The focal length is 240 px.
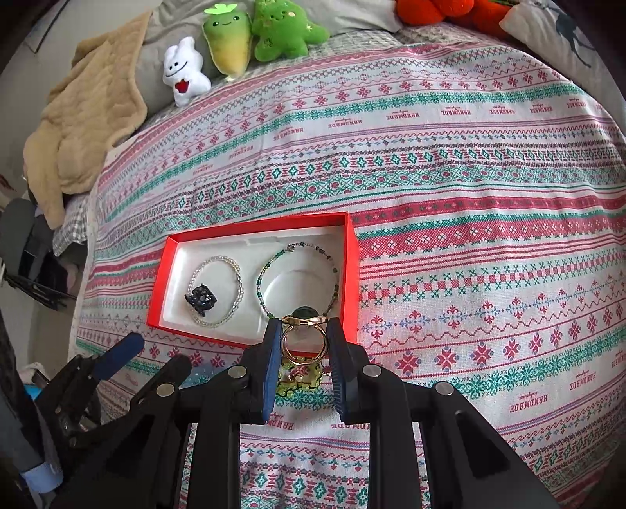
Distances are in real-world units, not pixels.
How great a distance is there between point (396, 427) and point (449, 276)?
0.144 m

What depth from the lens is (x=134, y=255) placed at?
30.6cm

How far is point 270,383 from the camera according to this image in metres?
0.079

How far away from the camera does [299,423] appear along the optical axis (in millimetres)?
156

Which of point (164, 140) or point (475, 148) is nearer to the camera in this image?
point (475, 148)

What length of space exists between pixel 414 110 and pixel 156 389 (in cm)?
33.3

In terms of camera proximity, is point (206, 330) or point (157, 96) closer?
point (206, 330)

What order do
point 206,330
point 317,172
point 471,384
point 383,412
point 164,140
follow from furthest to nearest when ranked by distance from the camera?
point 164,140 → point 317,172 → point 206,330 → point 471,384 → point 383,412

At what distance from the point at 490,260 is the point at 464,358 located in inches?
3.15

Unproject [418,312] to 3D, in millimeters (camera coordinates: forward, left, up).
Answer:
(166, -84, -36)

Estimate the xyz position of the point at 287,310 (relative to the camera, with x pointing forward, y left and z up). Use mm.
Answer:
(169, 14, -33)

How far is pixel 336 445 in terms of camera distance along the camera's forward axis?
145 millimetres

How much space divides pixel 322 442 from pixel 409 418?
0.450 ft

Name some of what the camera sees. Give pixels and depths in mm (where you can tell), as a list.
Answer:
- red box (349, 250): 152 mm
- green bead bracelet (273, 262)
- bedspread (488, 234): 157 mm
- gold ring (303, 345)
- clear bead bracelet (235, 269)
- beige blanket (81, 121)

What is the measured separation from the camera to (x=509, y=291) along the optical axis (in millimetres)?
139

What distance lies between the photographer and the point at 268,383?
78 mm

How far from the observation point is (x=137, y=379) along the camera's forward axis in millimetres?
220

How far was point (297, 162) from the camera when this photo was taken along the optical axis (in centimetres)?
24.9
